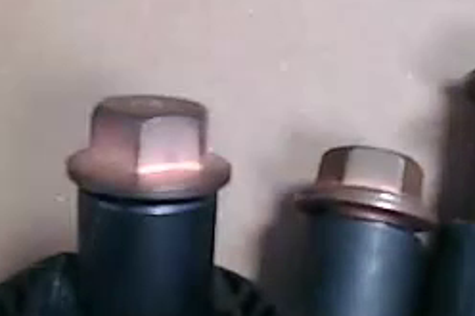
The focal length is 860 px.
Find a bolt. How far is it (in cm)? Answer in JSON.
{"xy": [368, 182], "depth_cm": 12.4}
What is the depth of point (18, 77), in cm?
16.1
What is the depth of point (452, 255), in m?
0.12
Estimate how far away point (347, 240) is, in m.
0.12
